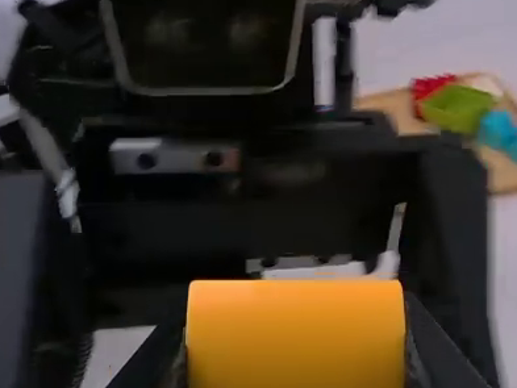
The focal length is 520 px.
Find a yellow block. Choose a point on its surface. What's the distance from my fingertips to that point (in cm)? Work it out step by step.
Where the fingertips would meet: at (298, 322), depth: about 9.5 cm
Yellow block: at (295, 358), depth: about 7.1 cm
Ahead = object depth - fingertip depth = 7.1 - 9.5 = -2.4 cm
Right of the fingertips: about -0.1 cm
Down from the fingertips: about -0.4 cm
Straight-line distance = sqrt(ahead^2 + right^2 + down^2) = sqrt((-2.4)^2 + (-0.1)^2 + (-0.4)^2) = 2.4 cm
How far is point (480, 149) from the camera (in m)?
0.590
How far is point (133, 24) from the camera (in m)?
0.104
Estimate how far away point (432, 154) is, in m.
0.145
